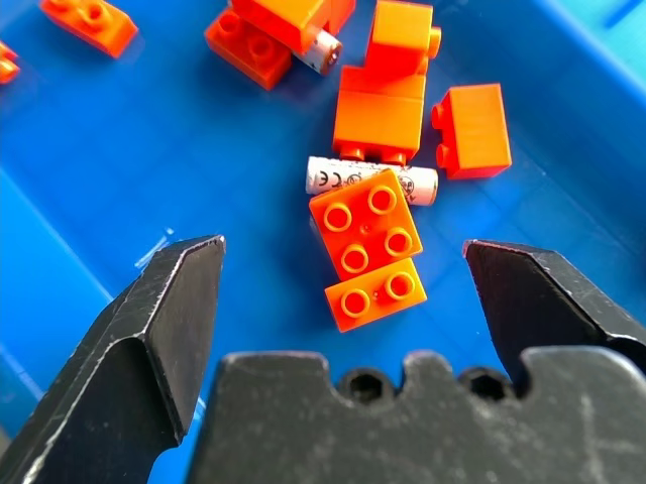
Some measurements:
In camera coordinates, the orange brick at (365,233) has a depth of 136 millimetres.
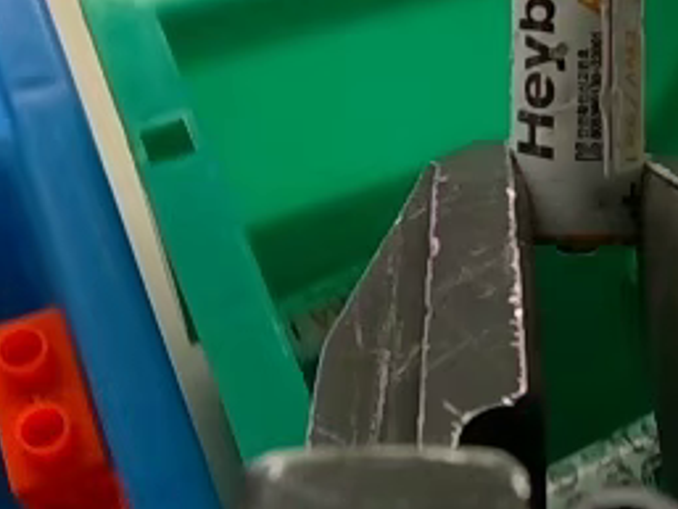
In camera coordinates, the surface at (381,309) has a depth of 73 millimetres.
